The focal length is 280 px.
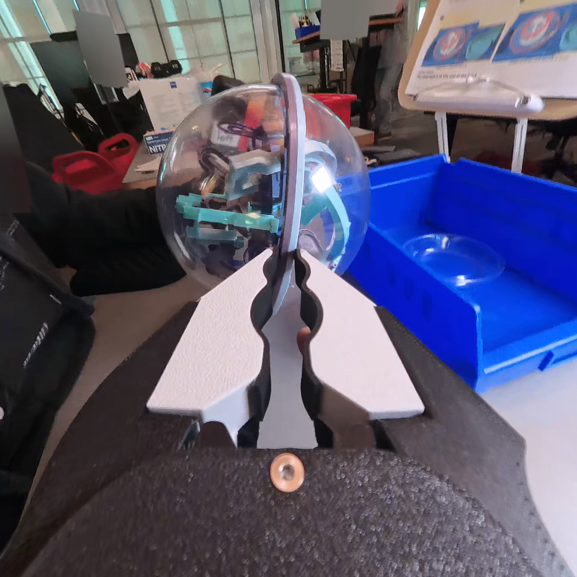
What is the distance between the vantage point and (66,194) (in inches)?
15.78

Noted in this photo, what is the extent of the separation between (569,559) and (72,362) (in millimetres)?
418

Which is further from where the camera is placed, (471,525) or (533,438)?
(533,438)

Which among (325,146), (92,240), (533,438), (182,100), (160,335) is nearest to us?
(160,335)

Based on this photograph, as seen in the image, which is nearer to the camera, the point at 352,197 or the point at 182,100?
the point at 352,197

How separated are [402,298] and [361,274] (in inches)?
3.38

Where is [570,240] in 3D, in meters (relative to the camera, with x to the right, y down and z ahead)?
(0.290, -0.051, 0.286)

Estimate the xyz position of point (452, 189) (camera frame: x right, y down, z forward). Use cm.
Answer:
(24.1, -14.9, 40.8)

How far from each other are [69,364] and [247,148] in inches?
12.13

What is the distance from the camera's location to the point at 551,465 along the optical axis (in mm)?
192

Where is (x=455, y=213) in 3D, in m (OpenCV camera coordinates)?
(0.247, -0.114, 0.412)

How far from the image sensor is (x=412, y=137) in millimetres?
3877

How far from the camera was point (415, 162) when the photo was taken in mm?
404

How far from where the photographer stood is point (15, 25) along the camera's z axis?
4.683 m

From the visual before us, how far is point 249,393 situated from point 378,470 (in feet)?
0.106

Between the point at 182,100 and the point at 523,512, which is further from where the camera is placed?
the point at 182,100

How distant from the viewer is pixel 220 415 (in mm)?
66

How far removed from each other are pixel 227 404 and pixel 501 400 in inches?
9.96

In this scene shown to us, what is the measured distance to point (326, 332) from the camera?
0.278 ft

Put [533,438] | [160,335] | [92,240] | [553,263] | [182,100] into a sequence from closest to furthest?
[160,335]
[533,438]
[553,263]
[92,240]
[182,100]

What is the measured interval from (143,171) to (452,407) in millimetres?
935

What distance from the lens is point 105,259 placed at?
1.472ft

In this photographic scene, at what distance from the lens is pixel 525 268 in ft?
1.098
